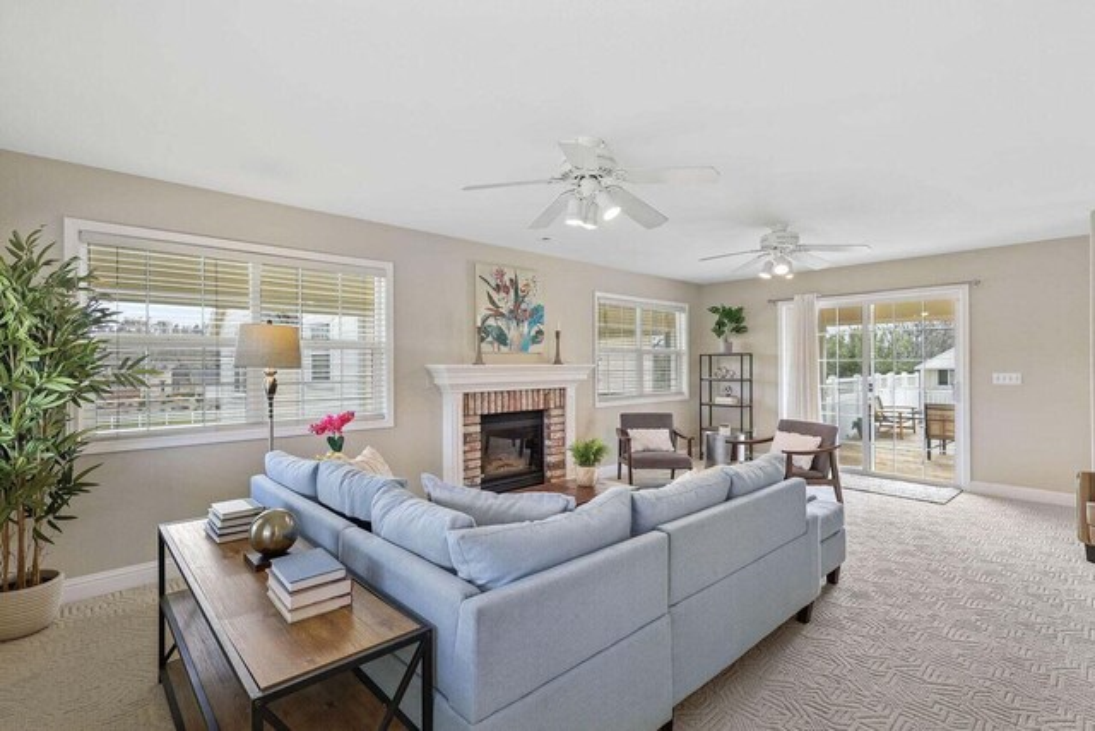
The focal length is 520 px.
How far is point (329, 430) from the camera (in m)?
3.61
